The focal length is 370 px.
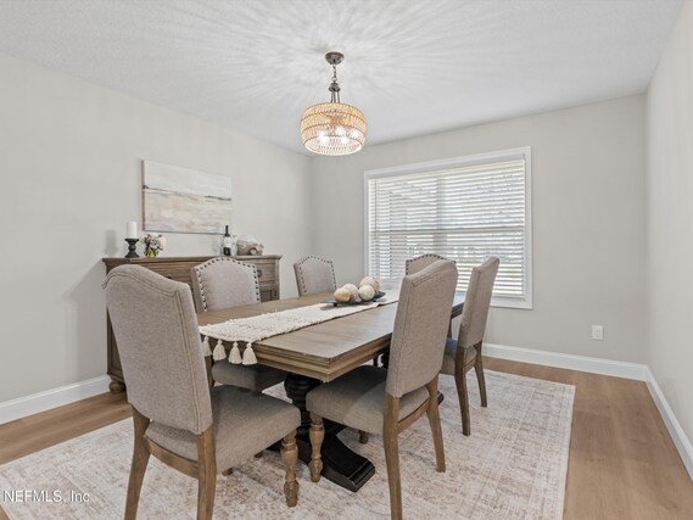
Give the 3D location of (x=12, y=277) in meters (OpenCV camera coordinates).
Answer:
(-2.26, 0.11, 2.50)

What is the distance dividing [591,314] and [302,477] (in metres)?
2.94

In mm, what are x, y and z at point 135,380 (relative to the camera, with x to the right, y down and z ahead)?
(-761, 435, 1338)

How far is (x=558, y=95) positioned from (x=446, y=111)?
36.4 inches

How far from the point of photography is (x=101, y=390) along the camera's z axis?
2.97 meters

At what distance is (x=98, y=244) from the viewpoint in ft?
9.66

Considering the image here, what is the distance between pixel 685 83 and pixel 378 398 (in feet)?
7.68

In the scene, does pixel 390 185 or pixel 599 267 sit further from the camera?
pixel 390 185

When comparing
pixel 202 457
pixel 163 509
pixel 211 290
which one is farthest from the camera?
pixel 211 290

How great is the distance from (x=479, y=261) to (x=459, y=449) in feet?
7.57

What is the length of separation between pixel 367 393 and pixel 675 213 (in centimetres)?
215

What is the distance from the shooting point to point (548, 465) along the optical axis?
6.26 ft

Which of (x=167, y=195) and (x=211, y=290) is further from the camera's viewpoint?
(x=167, y=195)

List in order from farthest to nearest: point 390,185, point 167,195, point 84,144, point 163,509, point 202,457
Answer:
point 390,185 > point 167,195 > point 84,144 > point 163,509 > point 202,457

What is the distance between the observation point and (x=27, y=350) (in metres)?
2.58

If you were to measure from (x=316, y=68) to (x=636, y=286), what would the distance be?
125 inches

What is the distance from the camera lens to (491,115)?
11.8ft

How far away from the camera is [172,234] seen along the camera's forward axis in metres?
3.43

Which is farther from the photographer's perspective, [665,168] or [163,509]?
[665,168]

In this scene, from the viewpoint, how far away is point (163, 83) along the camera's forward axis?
290 centimetres

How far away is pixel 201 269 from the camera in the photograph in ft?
7.98

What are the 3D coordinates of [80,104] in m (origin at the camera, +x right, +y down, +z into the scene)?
(-2.04, -1.20, 2.84)

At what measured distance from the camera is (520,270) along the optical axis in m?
3.74
